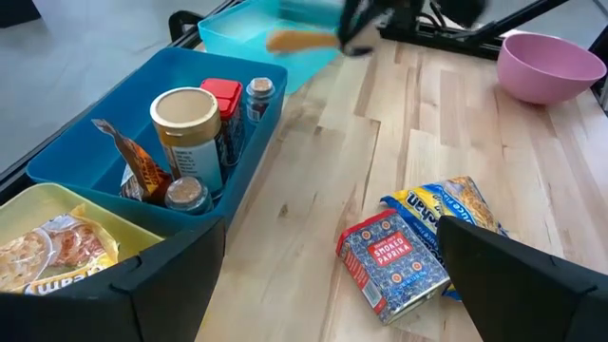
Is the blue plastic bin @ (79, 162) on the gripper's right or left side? It's left for the blue plastic bin @ (79, 162).
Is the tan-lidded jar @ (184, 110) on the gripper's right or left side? It's left for the tan-lidded jar @ (184, 110).
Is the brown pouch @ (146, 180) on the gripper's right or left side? It's left for the brown pouch @ (146, 180).
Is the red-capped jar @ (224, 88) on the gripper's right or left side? It's left for the red-capped jar @ (224, 88).
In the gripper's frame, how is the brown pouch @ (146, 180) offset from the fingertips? The hand-frame displacement from the fingertips to the brown pouch @ (146, 180) is 15.5 cm to the left, 4.5 cm down and 16.0 cm forward.
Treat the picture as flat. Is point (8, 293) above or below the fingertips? In the picture, point (8, 293) is below the fingertips.
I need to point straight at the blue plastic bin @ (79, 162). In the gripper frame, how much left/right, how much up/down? Move the gripper 25.4 cm to the left and 4.4 cm down.
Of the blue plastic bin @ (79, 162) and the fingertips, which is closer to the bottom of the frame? The fingertips are closer to the bottom edge than the blue plastic bin @ (79, 162).
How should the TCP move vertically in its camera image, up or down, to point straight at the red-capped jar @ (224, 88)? In the picture, up.
